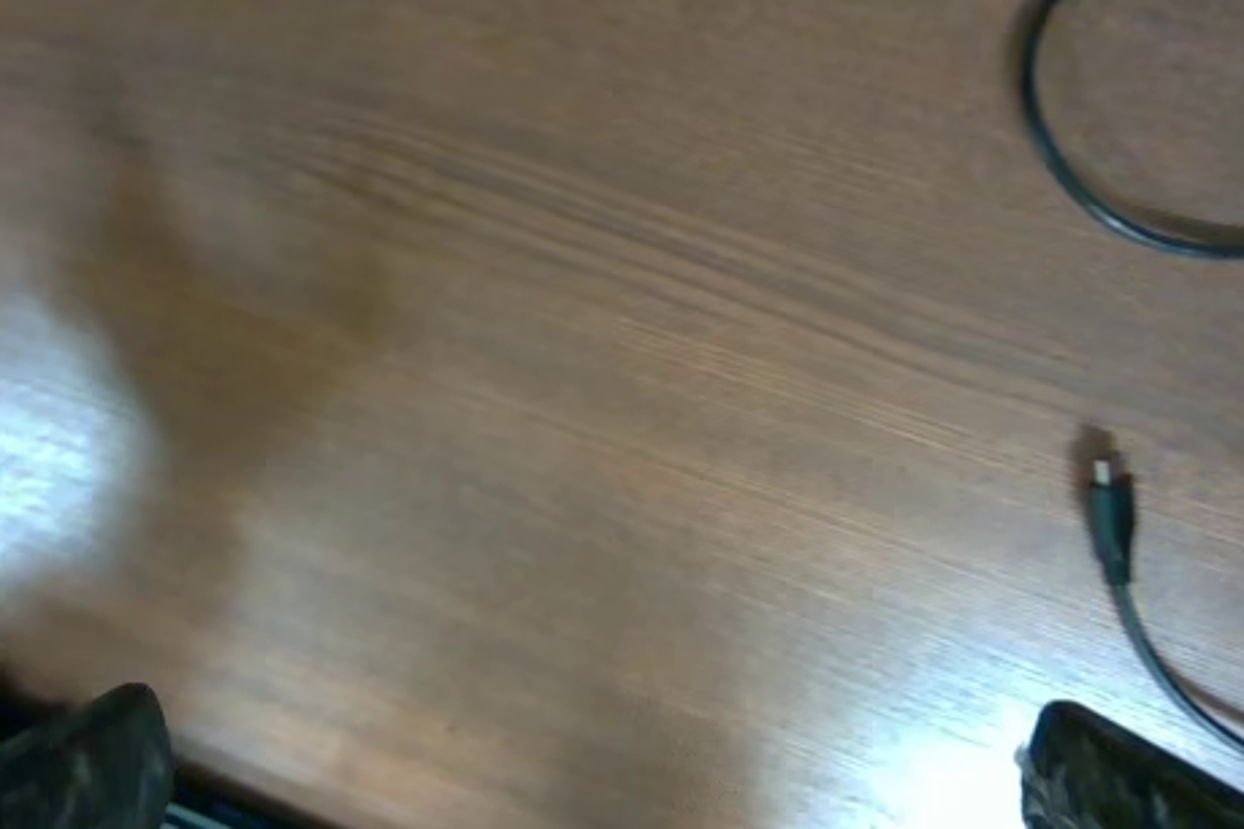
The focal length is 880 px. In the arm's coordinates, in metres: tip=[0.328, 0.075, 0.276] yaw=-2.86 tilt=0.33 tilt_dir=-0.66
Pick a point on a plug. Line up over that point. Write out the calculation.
Plug: at (1112, 499)
Spot straight below the gripper: (746, 405)
Offset right in the image: about 0.144 m
Offset up in the image: about -0.031 m
Image right, in the arm's axes = (cos(yaw), sin(yaw)) = (cos(-2.86), sin(-2.86)) = (-0.961, -0.278)
Image up, in the arm's axes = (-sin(yaw), cos(yaw)) = (0.278, -0.961)
Move = offset right * image right + offset up * image up = 0.144 * (-0.961, -0.278) + (-0.031) * (0.278, -0.961) = (-0.147, -0.010) m
Target = tip + move = (0.328, 0.075) + (-0.147, -0.010) = (0.181, 0.065) m
Length of the move = sqrt((-0.147)^2 + (-0.010)^2) = 0.147 m
Lined up before the move (within 0.02 m)? 0.147 >= 0.02, so no
